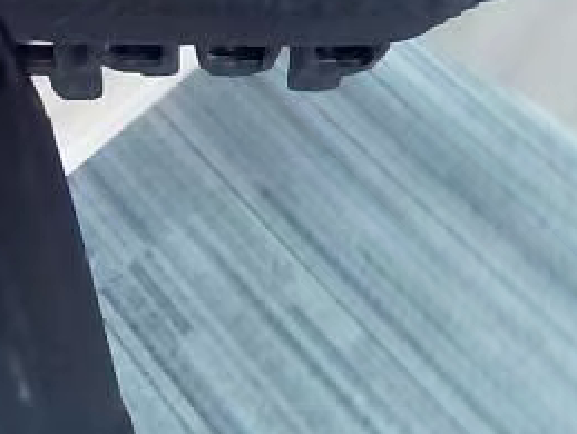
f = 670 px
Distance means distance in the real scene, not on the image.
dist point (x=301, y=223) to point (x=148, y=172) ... 162mm
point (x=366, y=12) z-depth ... 73mm
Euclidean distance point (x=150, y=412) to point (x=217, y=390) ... 66mm
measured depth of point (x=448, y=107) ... 677mm
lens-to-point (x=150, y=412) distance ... 613mm
